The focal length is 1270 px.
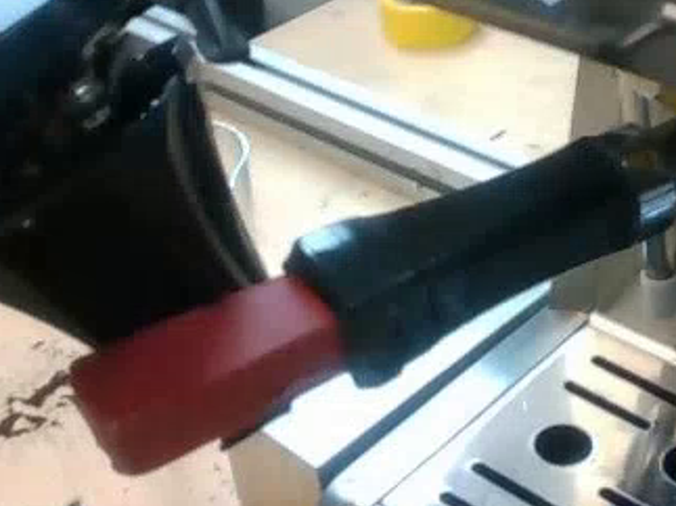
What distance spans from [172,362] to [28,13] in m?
0.07

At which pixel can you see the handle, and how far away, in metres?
(453, 260), 0.276 metres

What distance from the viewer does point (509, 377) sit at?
426 millimetres

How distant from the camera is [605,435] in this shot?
39.8 centimetres

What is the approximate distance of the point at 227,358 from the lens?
0.26m

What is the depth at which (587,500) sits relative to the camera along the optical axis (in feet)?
1.24

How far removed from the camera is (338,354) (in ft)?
0.87

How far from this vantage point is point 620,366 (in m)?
0.42

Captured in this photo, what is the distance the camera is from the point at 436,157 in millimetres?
591

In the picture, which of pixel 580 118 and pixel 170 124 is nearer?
pixel 170 124

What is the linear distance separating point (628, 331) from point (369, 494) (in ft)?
0.36

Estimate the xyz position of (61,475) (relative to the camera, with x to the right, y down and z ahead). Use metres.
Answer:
(-0.103, 0.084, 0.489)

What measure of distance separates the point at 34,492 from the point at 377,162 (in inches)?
9.20

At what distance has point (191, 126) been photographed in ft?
0.82

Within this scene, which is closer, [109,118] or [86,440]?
[109,118]

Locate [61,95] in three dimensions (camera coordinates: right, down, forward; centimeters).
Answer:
(-4.7, -2.7, 22.8)
